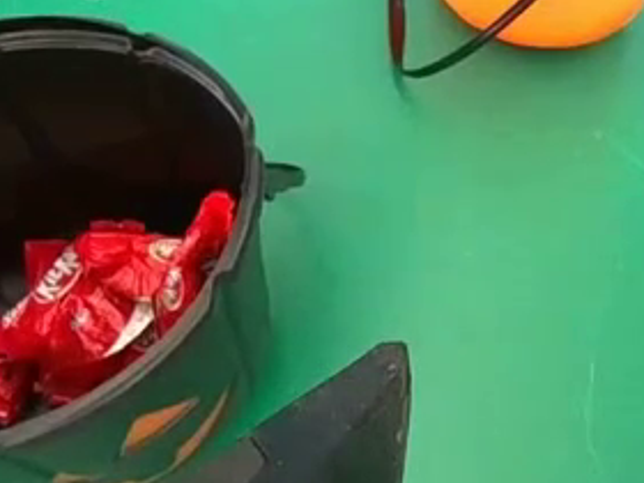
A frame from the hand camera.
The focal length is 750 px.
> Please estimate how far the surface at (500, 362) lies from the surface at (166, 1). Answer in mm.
It's about 326 mm.
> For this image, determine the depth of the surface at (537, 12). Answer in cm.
It's roughly 42.8 cm from the lens.
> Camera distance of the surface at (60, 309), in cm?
It's 35.0 cm away.
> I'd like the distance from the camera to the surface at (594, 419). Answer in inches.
Maybe 13.5 in.
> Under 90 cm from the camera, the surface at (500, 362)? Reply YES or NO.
YES
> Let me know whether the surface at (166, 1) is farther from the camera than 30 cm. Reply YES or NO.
YES
